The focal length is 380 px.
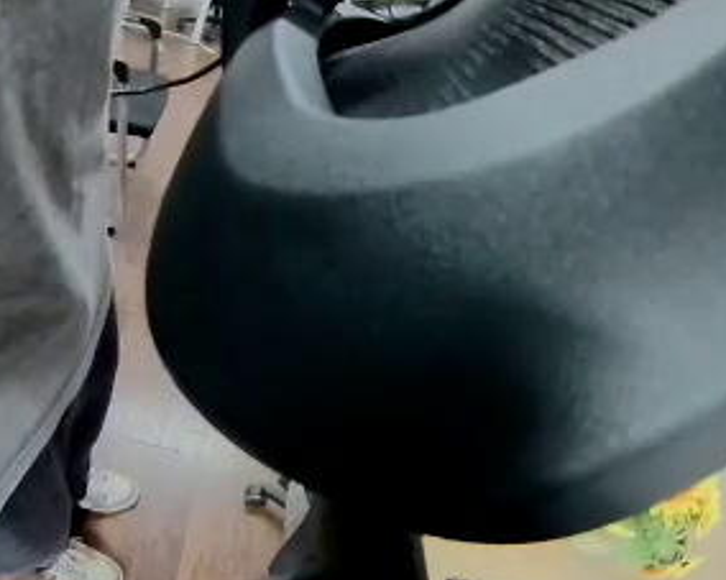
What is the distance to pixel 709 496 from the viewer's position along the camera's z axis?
23.4cm

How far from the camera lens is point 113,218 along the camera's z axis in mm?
1355

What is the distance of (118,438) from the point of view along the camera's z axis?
83.7cm

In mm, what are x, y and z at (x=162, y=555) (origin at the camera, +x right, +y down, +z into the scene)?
(-474, 575, 686)

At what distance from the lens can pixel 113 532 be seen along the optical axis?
676 mm

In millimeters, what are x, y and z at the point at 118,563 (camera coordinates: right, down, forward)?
(-562, 569, 636)

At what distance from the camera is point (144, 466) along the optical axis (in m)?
0.818

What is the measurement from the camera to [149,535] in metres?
0.707

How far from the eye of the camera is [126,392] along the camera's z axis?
93.5 cm

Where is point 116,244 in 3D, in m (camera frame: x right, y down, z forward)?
(-0.870, -0.198, 1.288)

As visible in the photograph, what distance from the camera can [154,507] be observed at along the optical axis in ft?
2.491

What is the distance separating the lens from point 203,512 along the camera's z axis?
0.800 metres
